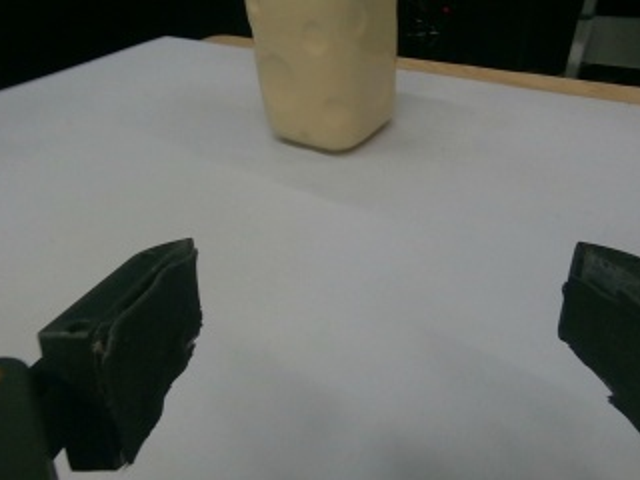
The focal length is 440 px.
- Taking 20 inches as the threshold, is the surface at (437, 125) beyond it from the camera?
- No
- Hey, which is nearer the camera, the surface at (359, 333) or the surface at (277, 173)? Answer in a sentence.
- The surface at (359, 333) sits closer.
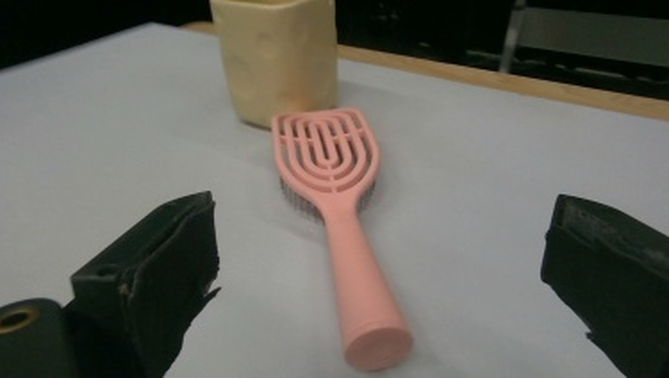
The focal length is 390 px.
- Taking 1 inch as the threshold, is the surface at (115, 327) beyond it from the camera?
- Yes
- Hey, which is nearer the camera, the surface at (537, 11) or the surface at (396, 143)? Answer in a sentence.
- The surface at (396, 143) sits closer.
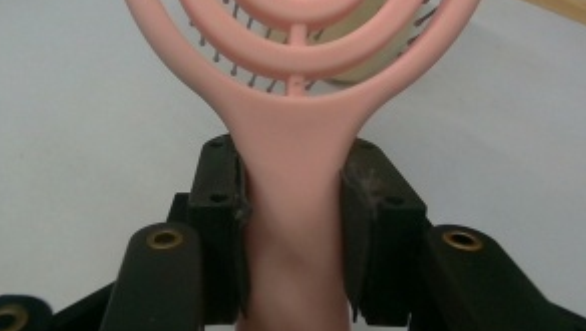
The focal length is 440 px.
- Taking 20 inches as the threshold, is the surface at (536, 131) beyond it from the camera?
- No
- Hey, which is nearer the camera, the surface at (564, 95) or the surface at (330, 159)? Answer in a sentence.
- The surface at (330, 159) sits closer.
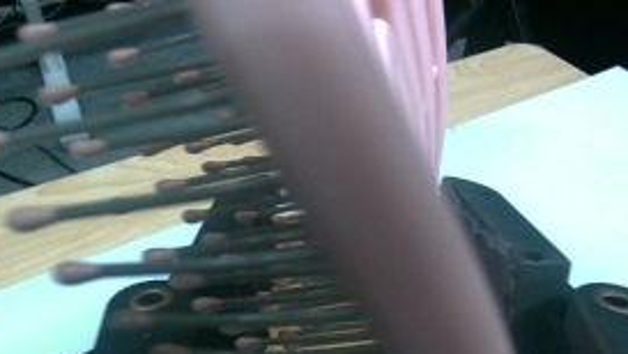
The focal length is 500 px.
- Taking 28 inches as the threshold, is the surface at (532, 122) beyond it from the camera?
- No
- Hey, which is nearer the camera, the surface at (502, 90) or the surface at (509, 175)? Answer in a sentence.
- The surface at (509, 175) sits closer.
